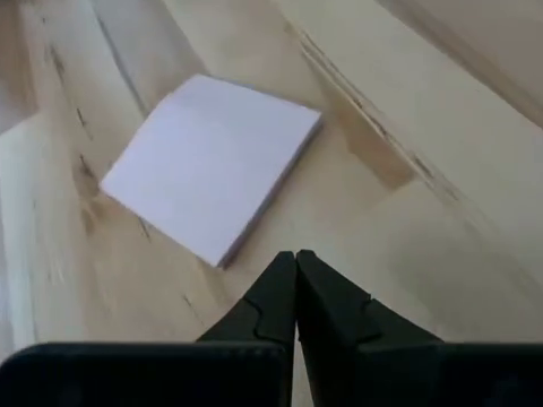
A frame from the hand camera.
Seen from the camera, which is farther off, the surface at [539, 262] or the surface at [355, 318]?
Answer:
surface at [539, 262]
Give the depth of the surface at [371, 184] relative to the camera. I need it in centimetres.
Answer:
14.3
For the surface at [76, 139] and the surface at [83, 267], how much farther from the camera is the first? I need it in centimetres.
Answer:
4.0
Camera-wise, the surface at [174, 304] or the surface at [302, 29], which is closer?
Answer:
surface at [174, 304]
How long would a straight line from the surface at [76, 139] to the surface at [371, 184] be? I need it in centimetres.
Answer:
16.4
